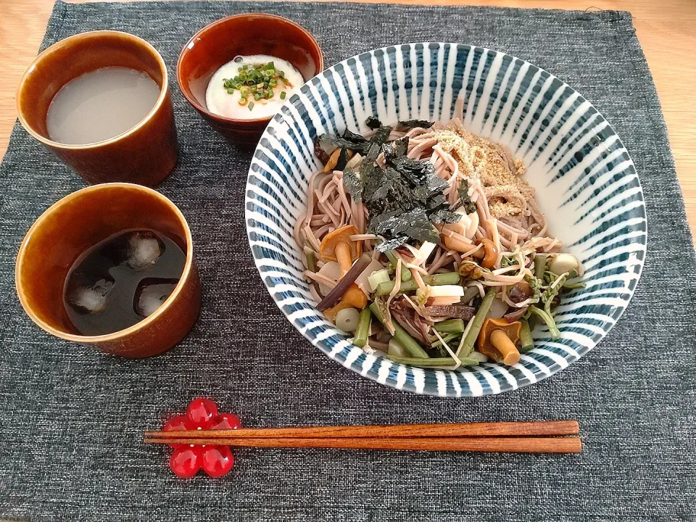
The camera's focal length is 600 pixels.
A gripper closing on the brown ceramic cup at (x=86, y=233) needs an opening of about 8.5 centimeters.
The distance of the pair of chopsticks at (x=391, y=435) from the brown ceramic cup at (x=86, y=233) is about 18.9 centimeters.
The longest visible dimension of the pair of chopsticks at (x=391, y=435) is 21.5 centimeters.
